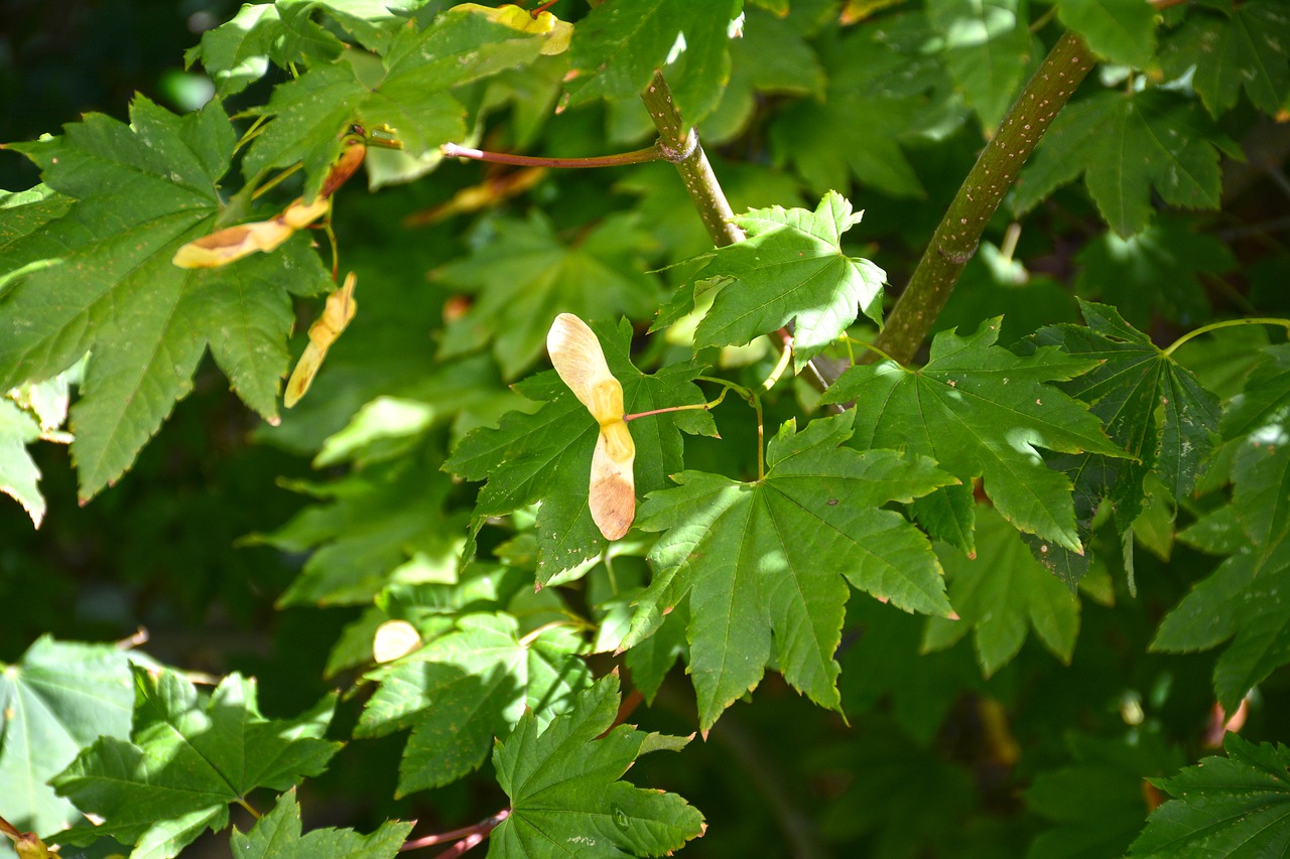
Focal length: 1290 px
distance from the green maple leaf at (786, 559) to the winged maple seed at (609, 417): 5.7 cm
distance from the spot at pixel (858, 276) to the spot at pixel (1106, 164): 17.9 cm
distance from the spot at pixel (1283, 46) to the spot at pixel (882, 562): 26.9 cm
proximity winner the winged maple seed at (609, 417) vs the spot at pixel (1106, 164): The winged maple seed at (609, 417)
depth to the green maple leaf at (786, 559): 32.5 cm
d_depth(the spot at pixel (1283, 46), the spot at pixel (858, 276)): 11.6 cm
the spot at pixel (882, 562) depth estimate: 31.4 cm
